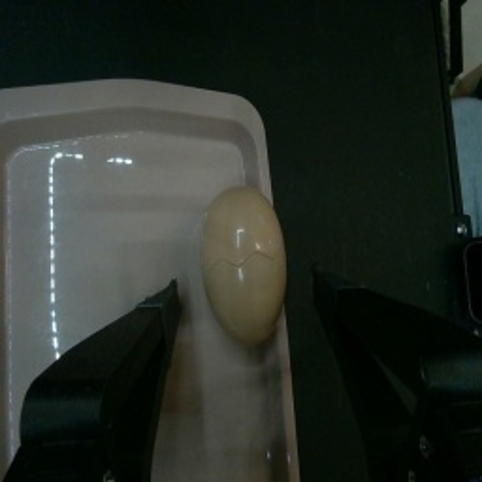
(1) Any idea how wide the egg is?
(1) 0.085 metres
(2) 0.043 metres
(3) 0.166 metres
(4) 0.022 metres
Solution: 2
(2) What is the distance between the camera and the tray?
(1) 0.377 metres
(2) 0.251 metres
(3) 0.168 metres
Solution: 3
